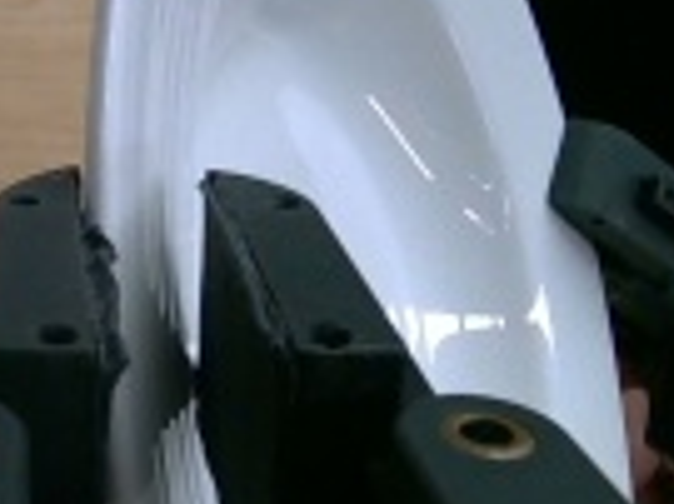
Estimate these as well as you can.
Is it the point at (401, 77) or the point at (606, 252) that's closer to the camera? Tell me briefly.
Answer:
Looks like the point at (401, 77).
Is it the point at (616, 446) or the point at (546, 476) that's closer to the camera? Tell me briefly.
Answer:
Looks like the point at (546, 476).
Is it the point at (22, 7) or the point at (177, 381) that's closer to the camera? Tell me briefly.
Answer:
Looks like the point at (177, 381).
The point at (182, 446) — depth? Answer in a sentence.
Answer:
I'd say 9.9 cm.
